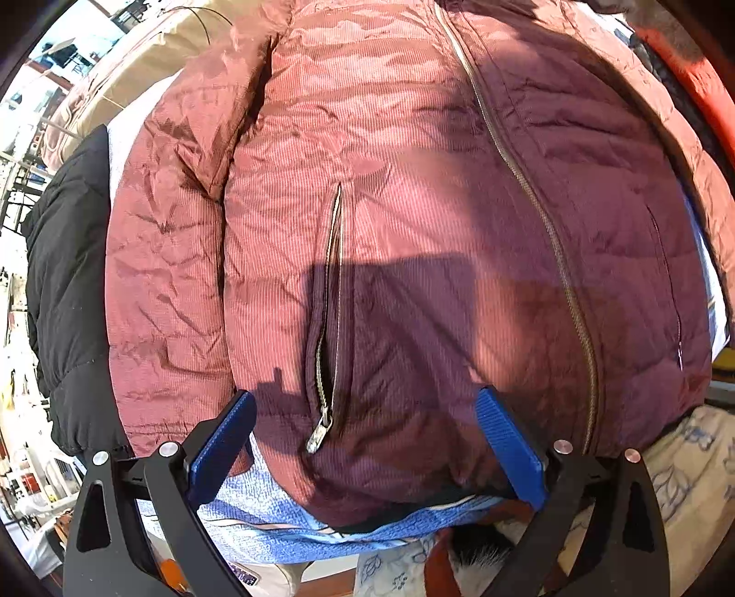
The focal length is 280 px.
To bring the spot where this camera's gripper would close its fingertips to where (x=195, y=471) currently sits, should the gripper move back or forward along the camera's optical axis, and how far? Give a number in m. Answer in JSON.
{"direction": "back", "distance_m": 0.073}

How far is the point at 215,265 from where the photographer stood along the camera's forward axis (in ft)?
0.715

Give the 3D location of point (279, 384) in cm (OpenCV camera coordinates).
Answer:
(-6.7, 5.9, 20.3)

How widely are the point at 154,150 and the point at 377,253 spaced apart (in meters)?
0.303

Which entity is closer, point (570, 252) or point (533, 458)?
point (533, 458)

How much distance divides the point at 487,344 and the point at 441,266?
6.6 cm

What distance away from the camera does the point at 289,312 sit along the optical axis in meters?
0.206

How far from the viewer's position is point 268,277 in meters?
0.209

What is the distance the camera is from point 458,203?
7.99 inches

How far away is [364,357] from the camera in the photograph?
0.200m

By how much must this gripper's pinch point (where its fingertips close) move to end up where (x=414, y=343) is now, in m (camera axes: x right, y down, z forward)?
(0.034, -0.009, 0.068)

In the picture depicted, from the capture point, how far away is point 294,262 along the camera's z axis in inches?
8.22

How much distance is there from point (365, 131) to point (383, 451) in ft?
0.884

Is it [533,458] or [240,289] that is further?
[240,289]

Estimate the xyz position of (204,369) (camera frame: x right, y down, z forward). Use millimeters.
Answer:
(-143, 55, 214)

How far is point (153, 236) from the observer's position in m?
0.224

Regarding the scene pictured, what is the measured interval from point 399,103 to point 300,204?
5.79 inches

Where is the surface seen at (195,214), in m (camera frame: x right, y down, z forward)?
(-0.160, -0.087, 0.217)

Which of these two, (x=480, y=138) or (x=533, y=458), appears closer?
(x=533, y=458)

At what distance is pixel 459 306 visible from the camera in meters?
0.197

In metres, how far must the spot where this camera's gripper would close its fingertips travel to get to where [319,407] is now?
0.082

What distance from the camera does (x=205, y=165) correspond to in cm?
21.7

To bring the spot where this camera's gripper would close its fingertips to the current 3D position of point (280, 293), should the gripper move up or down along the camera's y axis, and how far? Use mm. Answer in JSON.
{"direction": "up", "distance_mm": 46}

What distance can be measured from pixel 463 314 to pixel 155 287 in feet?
0.925

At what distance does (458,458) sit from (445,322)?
0.104 m
